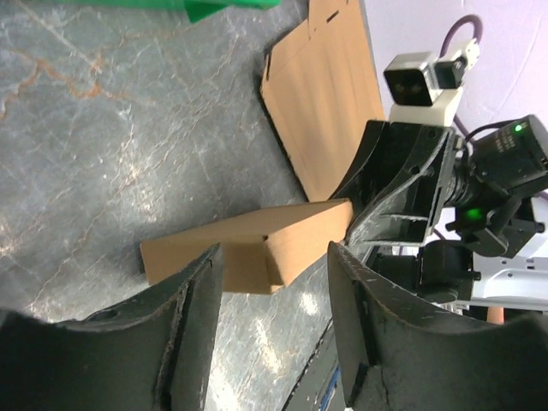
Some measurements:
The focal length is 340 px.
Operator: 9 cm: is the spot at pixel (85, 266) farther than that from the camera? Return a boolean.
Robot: True
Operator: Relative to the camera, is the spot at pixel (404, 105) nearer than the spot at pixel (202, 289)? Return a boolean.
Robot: False
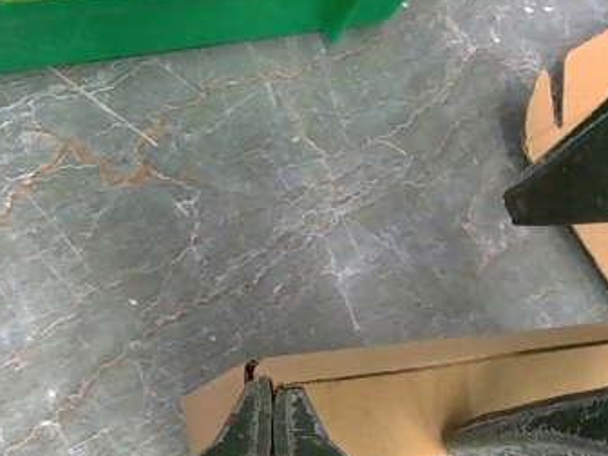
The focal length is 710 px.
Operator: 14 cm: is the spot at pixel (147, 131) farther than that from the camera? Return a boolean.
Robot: True
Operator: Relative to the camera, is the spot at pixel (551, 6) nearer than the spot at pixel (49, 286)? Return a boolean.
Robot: False
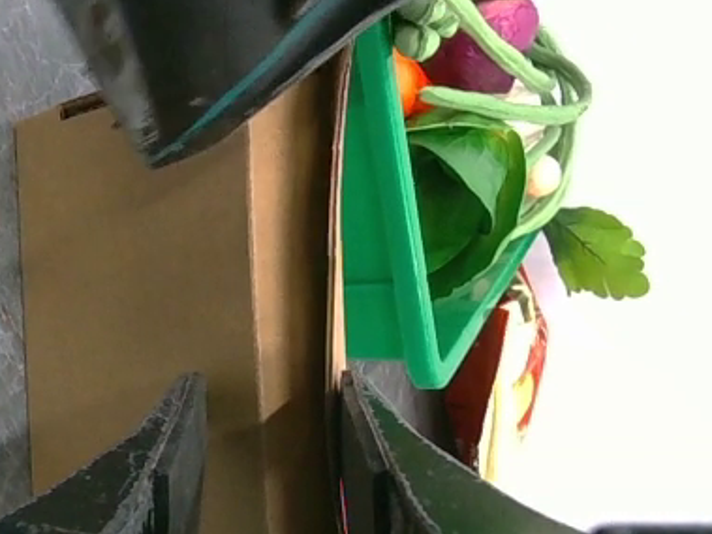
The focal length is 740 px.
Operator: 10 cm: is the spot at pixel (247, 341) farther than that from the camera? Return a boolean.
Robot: True
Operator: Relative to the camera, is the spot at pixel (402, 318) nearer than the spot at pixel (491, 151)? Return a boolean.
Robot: True
